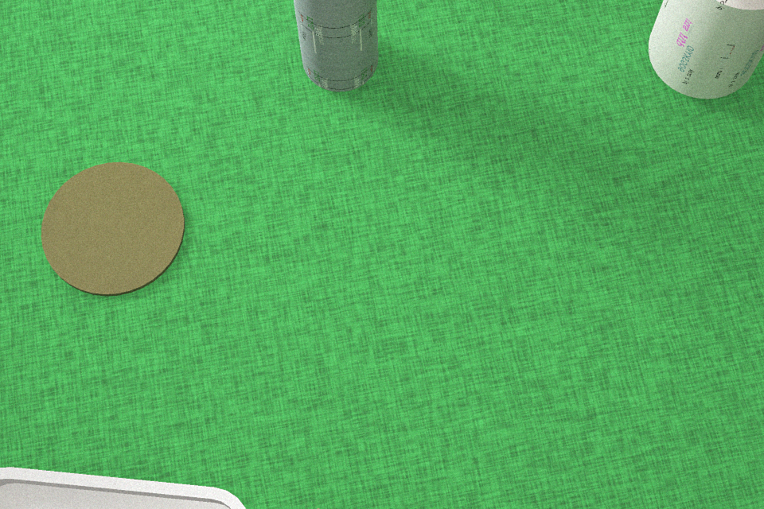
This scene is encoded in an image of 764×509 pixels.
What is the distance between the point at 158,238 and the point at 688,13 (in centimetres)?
36.9

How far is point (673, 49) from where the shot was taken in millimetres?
792

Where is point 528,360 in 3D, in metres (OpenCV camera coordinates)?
(0.093, 0.068, 0.765)

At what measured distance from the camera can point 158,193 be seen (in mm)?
805

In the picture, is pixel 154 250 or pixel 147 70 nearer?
pixel 154 250

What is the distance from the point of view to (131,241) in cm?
79.3

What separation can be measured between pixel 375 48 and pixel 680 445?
1.070ft

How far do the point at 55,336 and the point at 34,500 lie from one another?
10.6 centimetres

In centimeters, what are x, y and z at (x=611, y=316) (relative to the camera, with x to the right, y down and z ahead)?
(14.8, 4.0, 77.5)

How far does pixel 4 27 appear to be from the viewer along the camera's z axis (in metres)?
0.856

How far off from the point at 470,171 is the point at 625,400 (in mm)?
184

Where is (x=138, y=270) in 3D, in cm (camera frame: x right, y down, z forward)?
(-15.9, 1.1, 78.5)

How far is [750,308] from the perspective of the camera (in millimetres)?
776

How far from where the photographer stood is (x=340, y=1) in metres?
0.724

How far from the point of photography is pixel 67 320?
778 millimetres

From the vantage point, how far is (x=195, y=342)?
0.772 m

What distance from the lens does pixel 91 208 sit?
801mm

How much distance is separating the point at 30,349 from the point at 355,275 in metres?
0.214

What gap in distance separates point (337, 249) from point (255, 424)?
12.7cm
